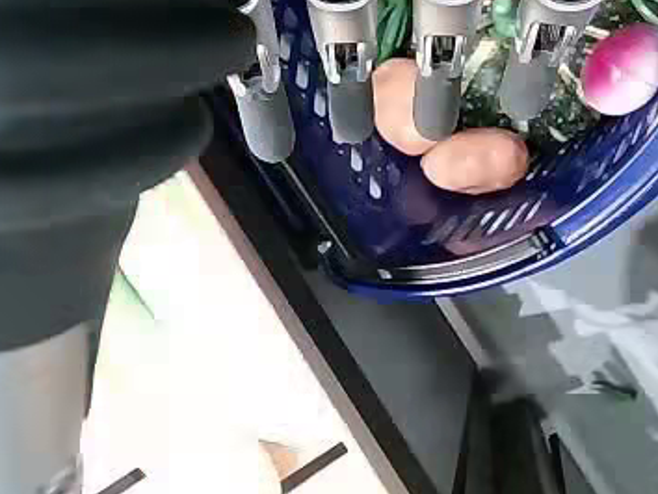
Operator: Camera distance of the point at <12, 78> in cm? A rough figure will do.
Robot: 5 cm or so.
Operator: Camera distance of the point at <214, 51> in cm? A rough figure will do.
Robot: 7 cm or so.
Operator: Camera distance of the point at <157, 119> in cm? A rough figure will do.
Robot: 7 cm or so.
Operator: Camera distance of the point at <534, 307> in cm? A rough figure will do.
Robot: 78 cm or so.
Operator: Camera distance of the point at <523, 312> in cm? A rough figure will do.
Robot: 79 cm or so.
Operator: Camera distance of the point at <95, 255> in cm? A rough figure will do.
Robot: 7 cm or so.
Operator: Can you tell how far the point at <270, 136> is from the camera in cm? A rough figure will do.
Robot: 20 cm.
